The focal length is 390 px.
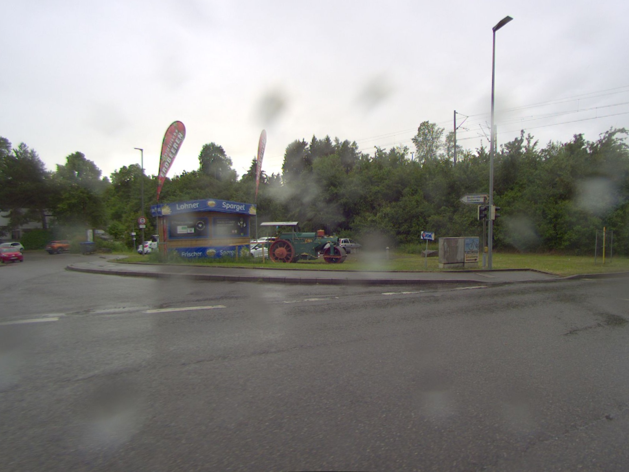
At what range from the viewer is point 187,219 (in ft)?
60.5

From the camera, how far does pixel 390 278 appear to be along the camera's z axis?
12.7 metres

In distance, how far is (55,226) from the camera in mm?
56780

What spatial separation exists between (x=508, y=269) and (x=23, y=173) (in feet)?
205

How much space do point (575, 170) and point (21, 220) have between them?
6587cm

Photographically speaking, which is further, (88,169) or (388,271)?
(88,169)

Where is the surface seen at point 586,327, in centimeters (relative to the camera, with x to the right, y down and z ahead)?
(463, 149, 637)

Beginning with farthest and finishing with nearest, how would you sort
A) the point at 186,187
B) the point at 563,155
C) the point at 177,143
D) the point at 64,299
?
the point at 186,187, the point at 563,155, the point at 177,143, the point at 64,299

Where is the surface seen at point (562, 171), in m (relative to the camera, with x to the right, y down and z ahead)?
(20.97, -5.26, 31.87)

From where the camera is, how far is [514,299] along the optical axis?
361 inches

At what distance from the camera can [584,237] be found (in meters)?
27.8

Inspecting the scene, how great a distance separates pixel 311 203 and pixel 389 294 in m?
33.6

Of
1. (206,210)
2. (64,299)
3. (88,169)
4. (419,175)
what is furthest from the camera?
(88,169)

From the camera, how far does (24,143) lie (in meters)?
58.1

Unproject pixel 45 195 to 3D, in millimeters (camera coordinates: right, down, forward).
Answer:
(-39983, -5740, 59518)

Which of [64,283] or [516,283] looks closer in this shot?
[64,283]

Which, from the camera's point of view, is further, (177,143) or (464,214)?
(464,214)

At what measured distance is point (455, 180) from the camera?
42.2m

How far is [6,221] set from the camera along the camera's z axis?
5934cm

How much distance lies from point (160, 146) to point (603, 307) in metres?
16.5

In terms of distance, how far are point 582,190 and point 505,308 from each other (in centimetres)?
2988

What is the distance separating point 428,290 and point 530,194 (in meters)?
26.6

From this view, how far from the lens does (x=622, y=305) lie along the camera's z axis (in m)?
7.73
